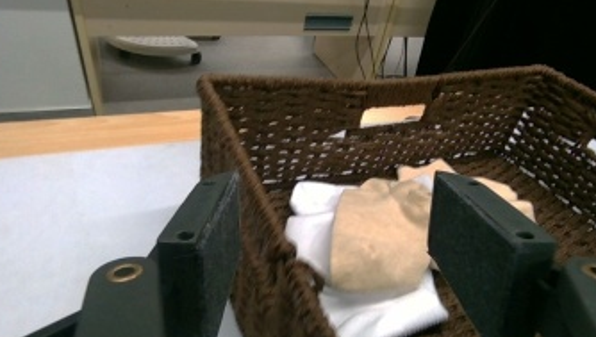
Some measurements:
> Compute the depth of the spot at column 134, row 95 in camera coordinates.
Roughly 1641 millimeters from the viewpoint.
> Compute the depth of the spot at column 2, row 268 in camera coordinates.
Roughly 278 millimeters from the viewpoint.
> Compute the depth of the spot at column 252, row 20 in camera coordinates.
Roughly 1475 millimeters from the viewpoint.
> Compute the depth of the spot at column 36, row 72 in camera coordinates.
Roughly 1273 millimeters from the viewpoint.
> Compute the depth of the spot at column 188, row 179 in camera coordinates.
Roughly 382 millimeters from the viewpoint.
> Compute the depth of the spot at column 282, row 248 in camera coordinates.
Roughly 172 millimeters from the viewpoint.
